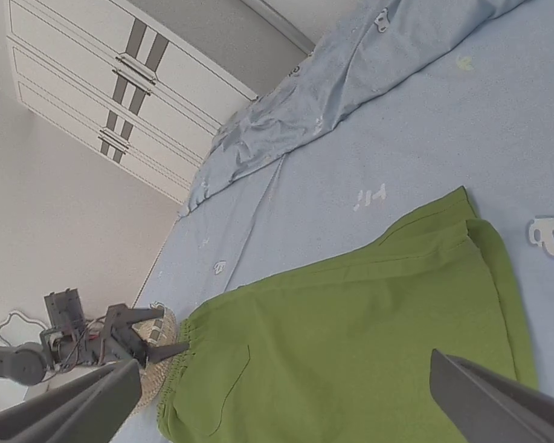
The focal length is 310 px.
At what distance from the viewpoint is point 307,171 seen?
575 mm

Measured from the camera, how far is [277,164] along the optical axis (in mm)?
736

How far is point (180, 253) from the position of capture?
1056 millimetres

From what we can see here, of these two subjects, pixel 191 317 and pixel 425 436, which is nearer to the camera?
pixel 425 436

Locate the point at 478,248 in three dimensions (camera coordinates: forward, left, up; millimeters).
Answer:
(217, -156, -22)

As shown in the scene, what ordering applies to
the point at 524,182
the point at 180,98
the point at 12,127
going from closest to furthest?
the point at 524,182 < the point at 180,98 < the point at 12,127

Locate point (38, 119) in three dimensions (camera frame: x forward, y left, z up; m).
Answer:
(2.893, 2.686, 1.119)

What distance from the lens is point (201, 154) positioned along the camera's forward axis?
1.89 metres

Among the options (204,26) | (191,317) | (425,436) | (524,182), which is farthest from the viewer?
(204,26)

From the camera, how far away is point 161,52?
1264mm

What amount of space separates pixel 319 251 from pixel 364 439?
0.24 meters

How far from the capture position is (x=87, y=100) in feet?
5.70

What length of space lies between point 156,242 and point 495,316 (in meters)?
3.41

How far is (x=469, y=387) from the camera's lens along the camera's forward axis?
0.223 feet

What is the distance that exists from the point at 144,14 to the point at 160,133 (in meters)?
0.82

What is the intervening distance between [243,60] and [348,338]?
4.475 feet

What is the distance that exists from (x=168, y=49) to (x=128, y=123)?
769 mm

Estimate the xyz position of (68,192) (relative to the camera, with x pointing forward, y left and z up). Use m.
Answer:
(2.976, 2.235, 0.296)

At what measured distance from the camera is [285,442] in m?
0.24

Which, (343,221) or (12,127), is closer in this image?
(343,221)

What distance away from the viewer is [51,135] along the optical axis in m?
2.94

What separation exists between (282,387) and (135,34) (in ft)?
4.93

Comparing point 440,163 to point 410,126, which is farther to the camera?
point 410,126
